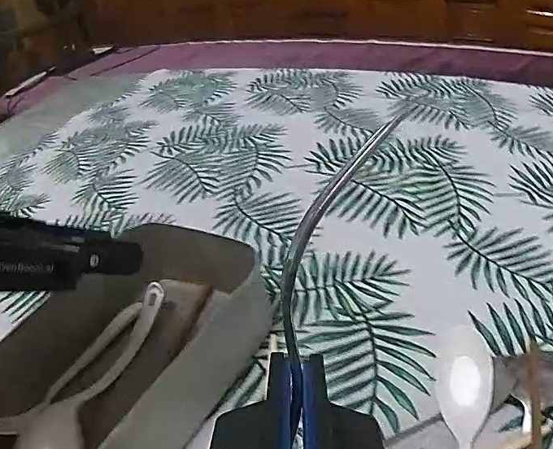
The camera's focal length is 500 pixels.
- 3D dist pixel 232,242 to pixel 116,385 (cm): 12
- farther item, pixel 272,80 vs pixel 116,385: pixel 272,80
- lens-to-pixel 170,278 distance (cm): 38
